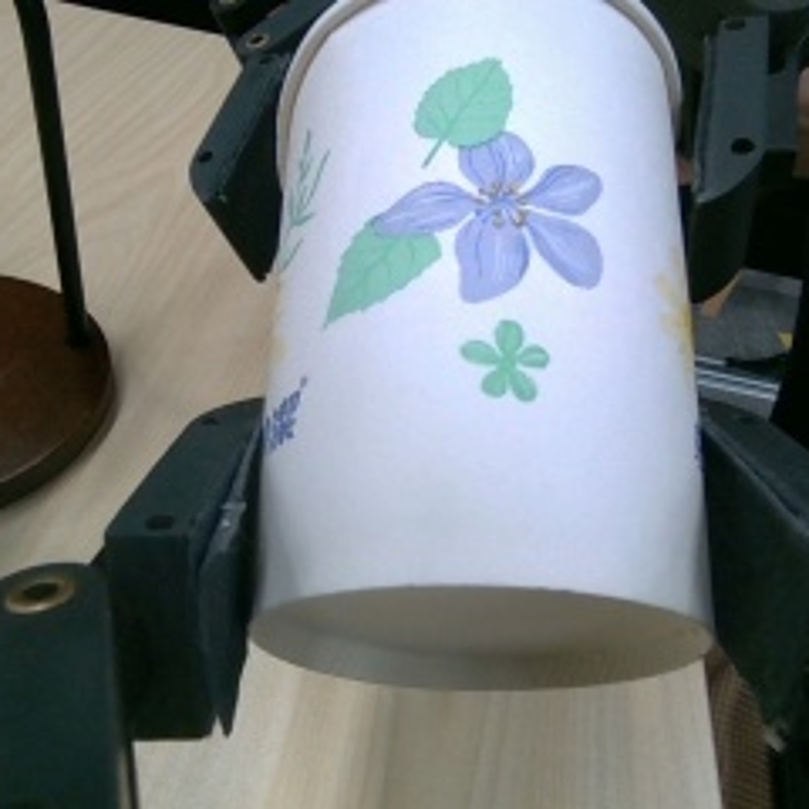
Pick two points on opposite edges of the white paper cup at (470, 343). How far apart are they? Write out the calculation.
Physical span ≈ 4.5 cm
Edge pixels: (274, 343), (689, 343)
Apparent span = 689 - 274 = 415 px
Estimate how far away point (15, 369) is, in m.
0.23
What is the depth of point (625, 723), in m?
0.19
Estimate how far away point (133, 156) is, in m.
0.36
